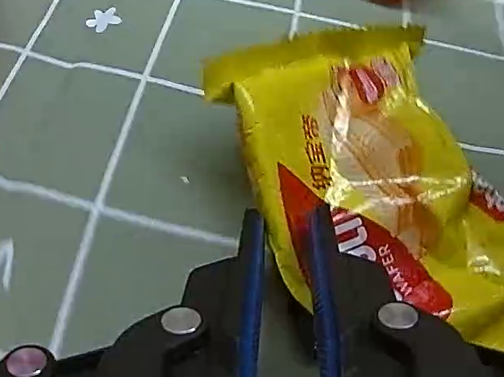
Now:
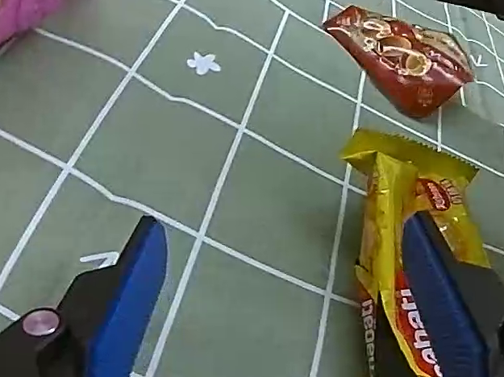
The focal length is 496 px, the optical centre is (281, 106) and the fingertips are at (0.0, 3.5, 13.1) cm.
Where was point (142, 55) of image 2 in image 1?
[37, 31]
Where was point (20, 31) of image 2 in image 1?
out of view
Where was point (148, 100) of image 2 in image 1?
[43, 75]
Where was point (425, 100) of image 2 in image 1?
out of view
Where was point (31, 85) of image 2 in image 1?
out of view
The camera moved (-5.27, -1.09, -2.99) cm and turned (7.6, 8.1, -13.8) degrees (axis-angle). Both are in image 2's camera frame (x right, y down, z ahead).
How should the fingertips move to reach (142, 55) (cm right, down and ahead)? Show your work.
Match in image 1: (37, 31)
Lens distortion: too large to triangulate
Depth by eye ≈ 18.9 cm
Right of the camera ≈ -5.5 cm
Down from the camera ≈ -2.0 cm
From the fingertips = (right, down, depth) - fingertips = (-5.5, -2.0, 18.9) - (0.0, 3.5, 13.1) = (-5.5, -5.5, 5.8) cm
Between the fingers? no
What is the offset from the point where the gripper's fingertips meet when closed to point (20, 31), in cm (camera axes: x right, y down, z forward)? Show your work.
Match in image 1: out of view, so can't triangulate
Depth by eye ≈ 15.8 cm
Right of the camera ≈ -9.3 cm
Down from the camera ≈ -2.7 cm
From the fingertips = (right, down, depth) - fingertips = (-9.3, -2.7, 15.8) - (0.0, 3.5, 13.1) = (-9.3, -6.2, 2.7) cm
Between the fingers? no
